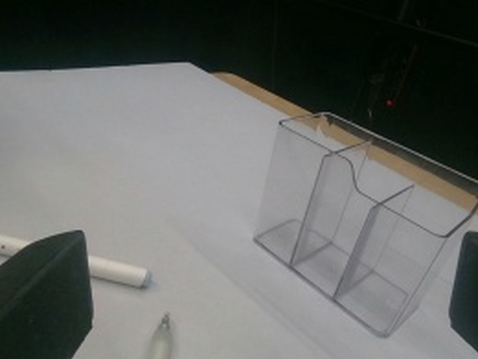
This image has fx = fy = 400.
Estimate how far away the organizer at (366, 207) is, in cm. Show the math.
Real span ≈ 12.3 cm
Edges: (272, 162), (438, 264)
Apparent span = √((438 − 272)² + (264 − 162)²) = 195 px
Distance from the camera = focal length × real span / apparent span = 400 × 12.3 / 195 = 25.2 cm
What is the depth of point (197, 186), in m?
0.385
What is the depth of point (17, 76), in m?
0.540
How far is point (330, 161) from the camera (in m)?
0.247
